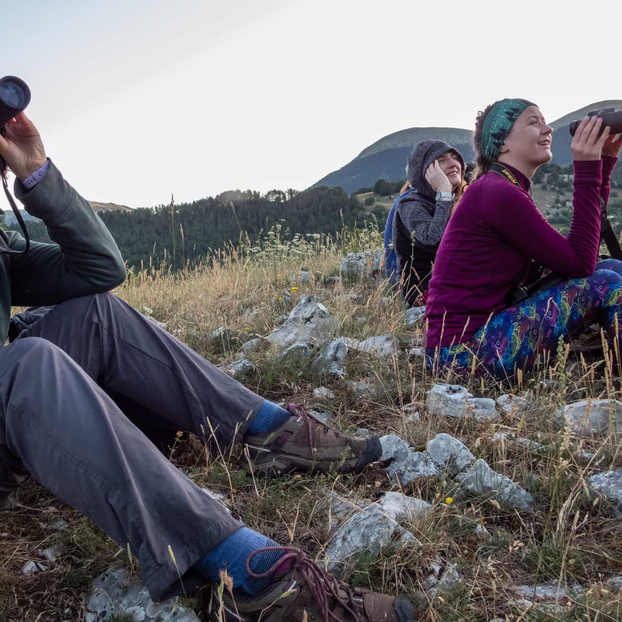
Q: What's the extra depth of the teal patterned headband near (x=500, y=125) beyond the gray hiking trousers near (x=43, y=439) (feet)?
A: Around 3.2 feet.
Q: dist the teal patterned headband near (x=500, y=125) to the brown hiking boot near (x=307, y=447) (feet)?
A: Around 3.8 feet.
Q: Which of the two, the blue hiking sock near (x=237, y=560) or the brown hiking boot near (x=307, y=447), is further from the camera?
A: The brown hiking boot.
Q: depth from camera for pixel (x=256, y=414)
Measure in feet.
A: Around 4.5 feet.
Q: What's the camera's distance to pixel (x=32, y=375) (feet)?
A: Around 3.4 feet.
